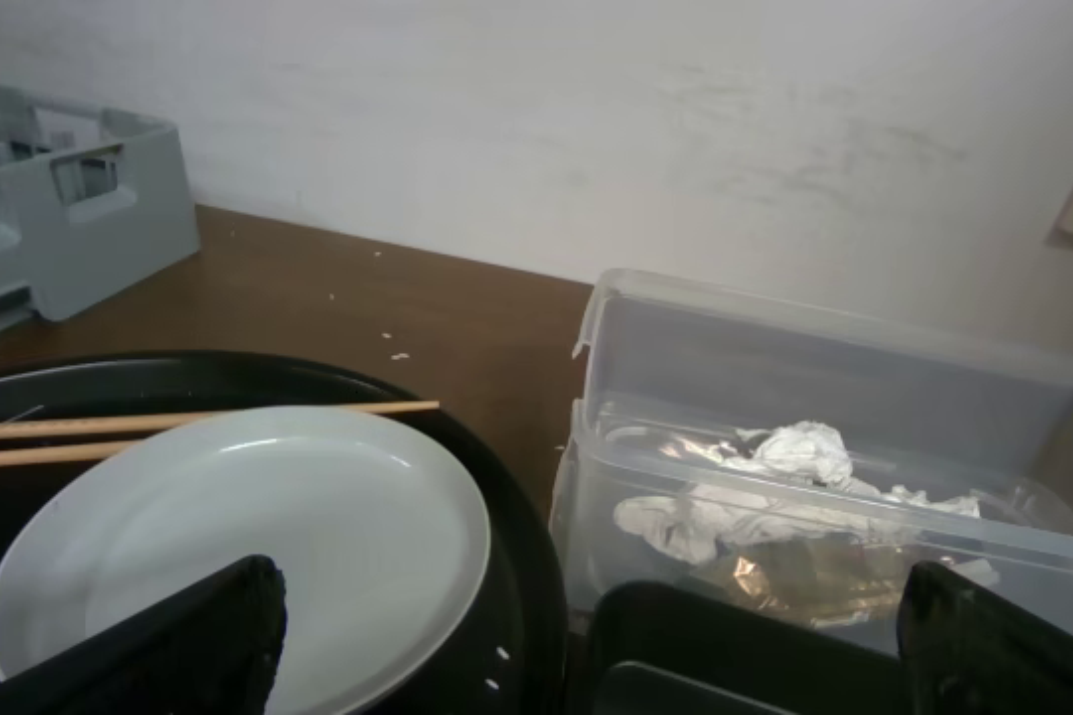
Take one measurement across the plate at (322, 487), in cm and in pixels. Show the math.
Actual span ≈ 18.4 cm
Edge pixels: (28, 525), (478, 583)
Span in pixels = √((478 - 28)² + (583 - 525)²) = 454 px
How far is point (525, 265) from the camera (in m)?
0.632
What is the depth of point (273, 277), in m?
0.537
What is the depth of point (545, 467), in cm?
38.6
